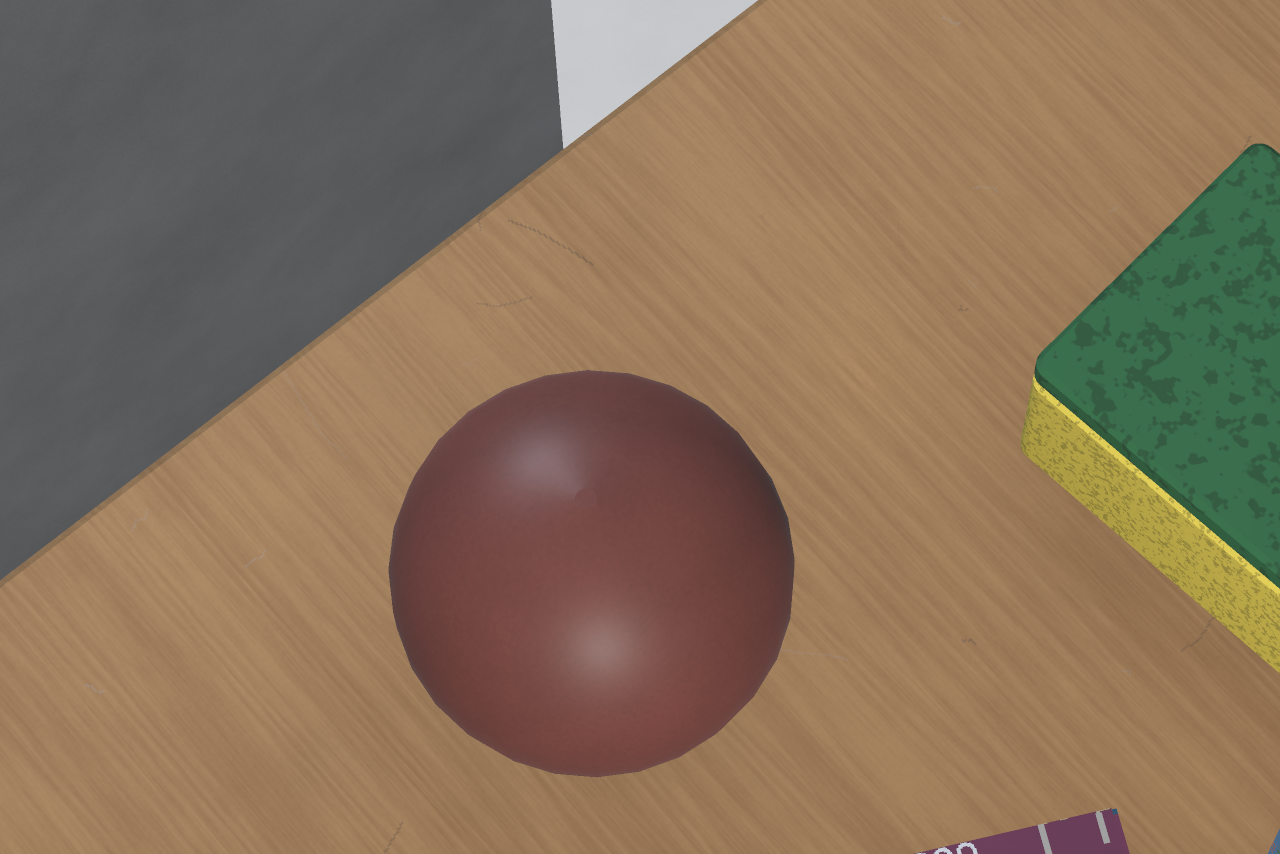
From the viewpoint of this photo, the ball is 59.1 centimetres away.
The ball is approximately 6.5 centimetres in width.
